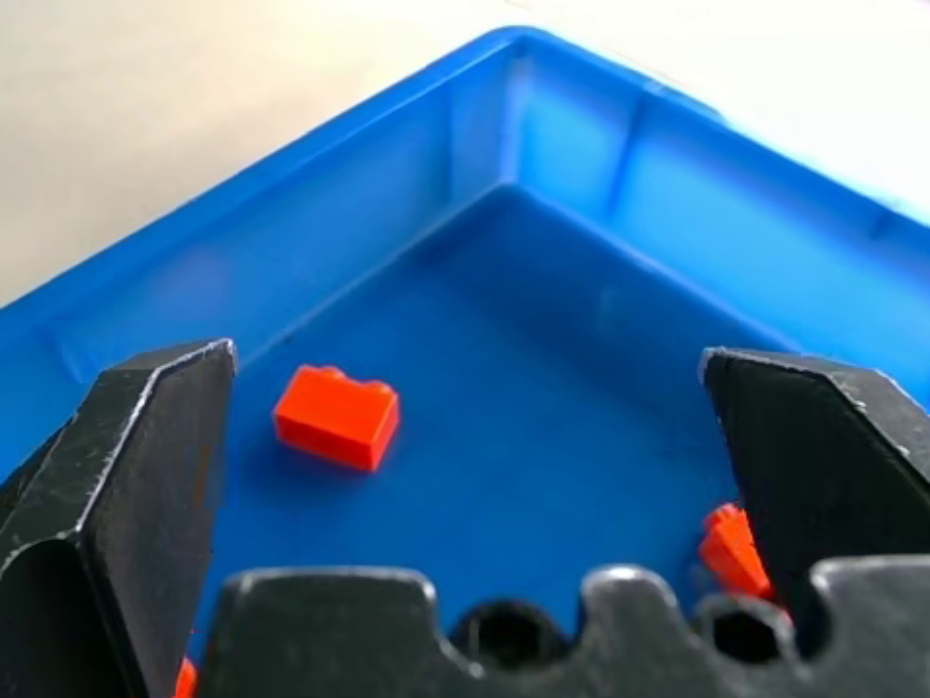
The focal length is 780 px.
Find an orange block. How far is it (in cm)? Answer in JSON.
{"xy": [337, 419], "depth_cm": 23.0}
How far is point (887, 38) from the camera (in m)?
0.422
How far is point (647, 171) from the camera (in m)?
0.269
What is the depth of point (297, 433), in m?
0.234
